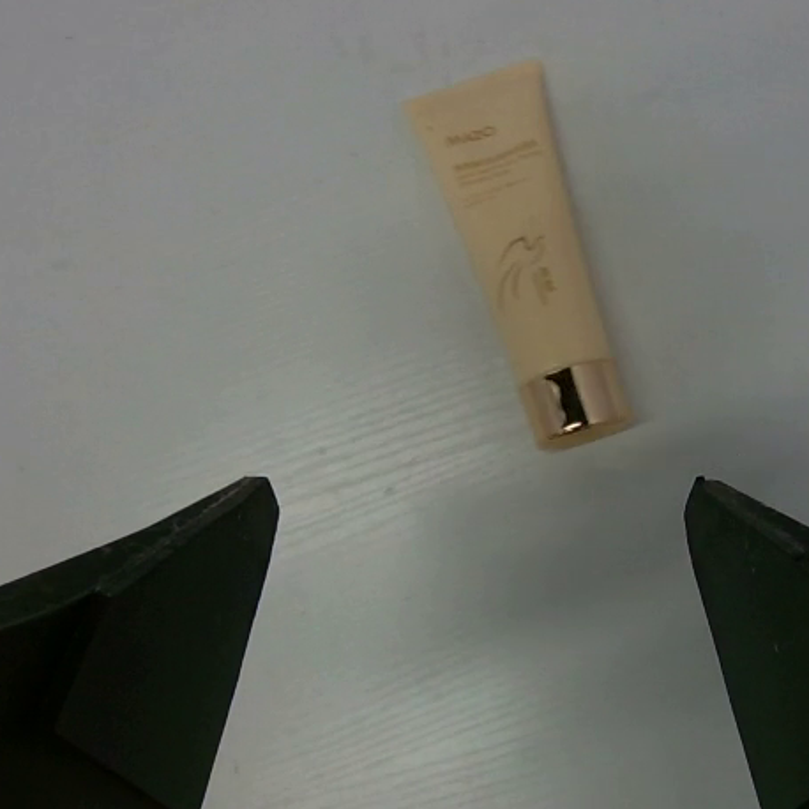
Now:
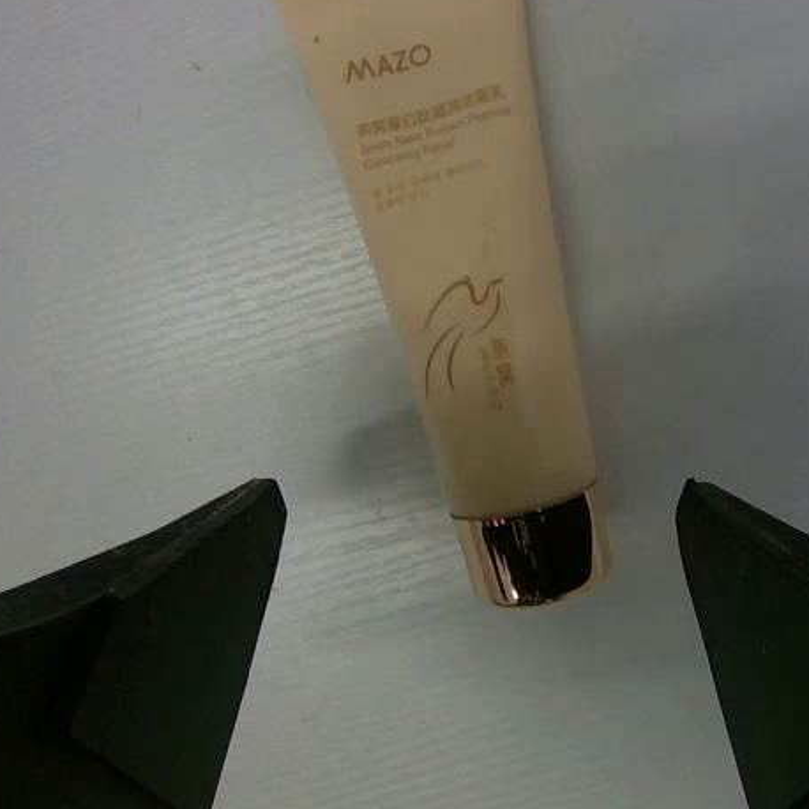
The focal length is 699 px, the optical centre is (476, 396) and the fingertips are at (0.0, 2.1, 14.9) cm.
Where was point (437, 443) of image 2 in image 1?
[506, 334]
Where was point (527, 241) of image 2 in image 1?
[557, 216]
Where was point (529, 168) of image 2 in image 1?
[555, 181]
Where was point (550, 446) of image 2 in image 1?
[582, 328]
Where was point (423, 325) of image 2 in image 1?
[496, 265]
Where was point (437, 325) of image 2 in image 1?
[505, 264]
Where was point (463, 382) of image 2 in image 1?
[523, 293]
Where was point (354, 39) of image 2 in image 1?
[450, 126]
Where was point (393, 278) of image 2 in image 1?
[477, 241]
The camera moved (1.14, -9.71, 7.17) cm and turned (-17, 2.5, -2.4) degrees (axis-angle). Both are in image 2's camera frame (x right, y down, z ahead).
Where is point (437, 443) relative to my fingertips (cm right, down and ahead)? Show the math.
Match in image 1: (506, 334)
Lens distortion: small
Without the rotation = (506, 334) rotated by (17, -2.5, 2.4) degrees = (484, 114)
Parallax in y = 114 − 443 = -329 px
Pixels from centre = 114 − 396 = -282 px
Depth = (focal length × move down − pixels from centre × move ahead) ÷ parallax = (699 × (-9.71) − (-282) × 7.17) ÷ (-329) = (-6787.29 − (-2021.94)) ÷ (-329) = -4765.35 ÷ (-329) = 14.5 cm
Right of the camera = (x − centre x) × depth ÷ focal length = (437 − 476) × 14.5 ÷ 699 = -0.8 cm
Down from the camera = (y − centre y) × depth ÷ focal length = (443 − 396) × 14.5 ÷ 699 = 1.0 cm
From the fingertips = (right, down, depth) − fingertips = (-0.8, 1.0, 14.5) − (0.0, 2.1, 14.9) = (-0.8, -1.1, -0.4) cm
Between the fingers? maybe
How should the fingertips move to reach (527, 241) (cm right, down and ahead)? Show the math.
Match in image 1: (557, 216)
Lens distortion: small
Without the rotation = (557, 216) rotated by (17, -2.5, 2.4) degrees = (548, -26)
Parallax in y = -26 − 241 = -267 px
Pixels from centre = -26 − 396 = -422 px
Depth = (focal length × move down − pixels from centre × move ahead) ÷ parallax = (699 × (-9.71) − (-422) × 7.17) ÷ (-267) = (-6787.29 − (-3025.74)) ÷ (-267) = -3761.55 ÷ (-267) = 14.1 cm
Right of the camera = (x − centre x) × depth ÷ focal length = (527 − 476) × 14.1 ÷ 699 = 1.0 cm
Down from the camera = (y − centre y) × depth ÷ focal length = (241 − 396) × 14.1 ÷ 699 = -3.1 cm
From the fingertips = (right, down, depth) − fingertips = (1.0, -3.1, 14.1) − (0.0, 2.1, 14.9) = (1.0, -5.2, -0.8) cm
Between the fingers? no
